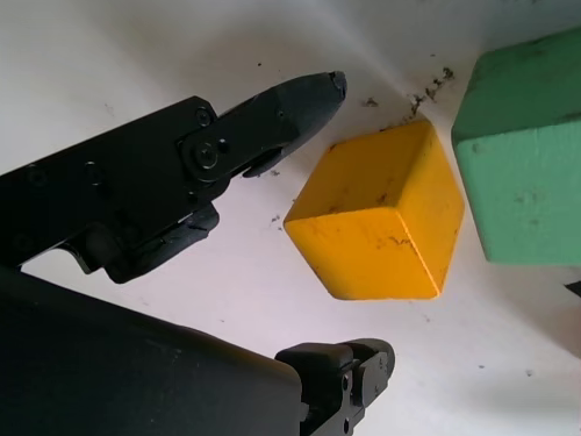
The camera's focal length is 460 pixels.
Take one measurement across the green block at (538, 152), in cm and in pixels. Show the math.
Actual span ≈ 6.7 cm
Endpoints: (538, 40), (538, 264)
Apparent span = 264 − 40 = 224 px
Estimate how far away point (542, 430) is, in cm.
29.9
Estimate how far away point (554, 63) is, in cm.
12.5
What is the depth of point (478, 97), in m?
0.133
